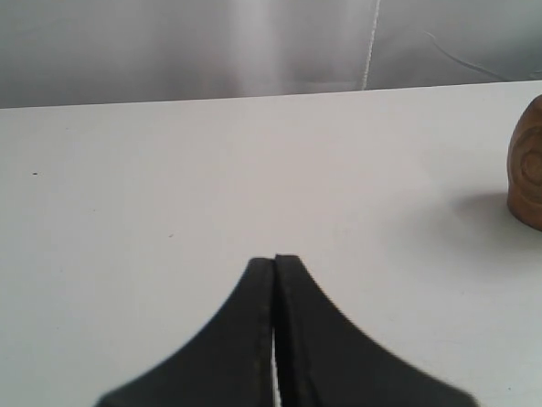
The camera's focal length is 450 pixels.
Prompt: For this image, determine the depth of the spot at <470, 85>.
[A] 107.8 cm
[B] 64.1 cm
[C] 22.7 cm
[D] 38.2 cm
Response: [B]

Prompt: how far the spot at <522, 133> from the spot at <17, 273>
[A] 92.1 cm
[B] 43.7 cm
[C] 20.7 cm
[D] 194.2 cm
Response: [B]

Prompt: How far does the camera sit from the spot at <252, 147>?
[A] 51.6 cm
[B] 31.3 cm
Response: [A]

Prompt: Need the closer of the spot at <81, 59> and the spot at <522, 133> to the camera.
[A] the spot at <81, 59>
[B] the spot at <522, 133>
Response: [B]

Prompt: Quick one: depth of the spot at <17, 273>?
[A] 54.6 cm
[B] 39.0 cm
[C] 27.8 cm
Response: [B]

